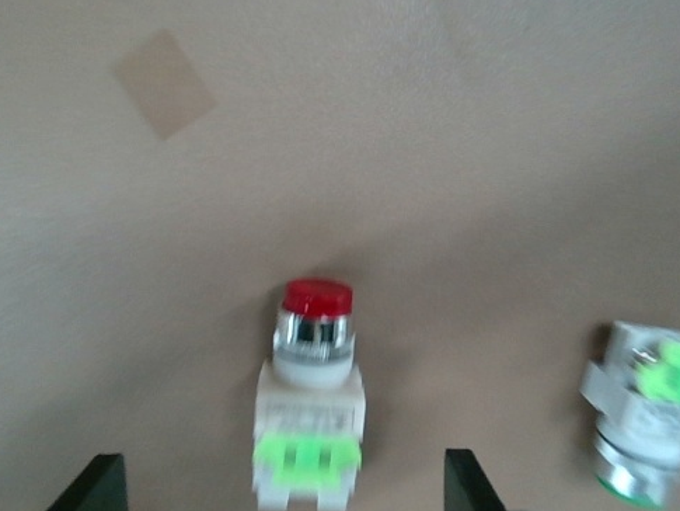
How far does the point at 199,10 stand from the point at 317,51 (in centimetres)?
4.0

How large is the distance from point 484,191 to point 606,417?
0.311 ft

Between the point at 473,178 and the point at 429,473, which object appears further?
the point at 429,473

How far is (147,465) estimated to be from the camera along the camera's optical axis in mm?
209

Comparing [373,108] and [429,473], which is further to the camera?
[429,473]

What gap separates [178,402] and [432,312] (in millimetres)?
102

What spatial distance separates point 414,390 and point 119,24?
0.166m

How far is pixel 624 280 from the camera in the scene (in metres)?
0.205

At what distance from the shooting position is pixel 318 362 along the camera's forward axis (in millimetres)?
179

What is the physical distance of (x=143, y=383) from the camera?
0.202 meters

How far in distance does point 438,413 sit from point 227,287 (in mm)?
95

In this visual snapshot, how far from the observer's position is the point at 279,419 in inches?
7.03

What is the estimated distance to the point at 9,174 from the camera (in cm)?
18.2

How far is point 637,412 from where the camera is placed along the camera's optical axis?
7.37 inches

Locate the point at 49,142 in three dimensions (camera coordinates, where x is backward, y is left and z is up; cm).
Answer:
(-18.0, 9.8, 3.8)

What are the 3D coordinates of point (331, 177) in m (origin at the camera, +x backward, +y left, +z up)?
(-0.190, 0.003, 0.027)

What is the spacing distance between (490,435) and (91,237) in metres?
0.168

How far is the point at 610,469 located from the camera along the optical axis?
0.201 metres

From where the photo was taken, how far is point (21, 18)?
17.2 centimetres

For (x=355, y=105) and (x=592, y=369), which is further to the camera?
(x=592, y=369)

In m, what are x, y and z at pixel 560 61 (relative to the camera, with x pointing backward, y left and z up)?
(-0.186, -0.075, 0.066)
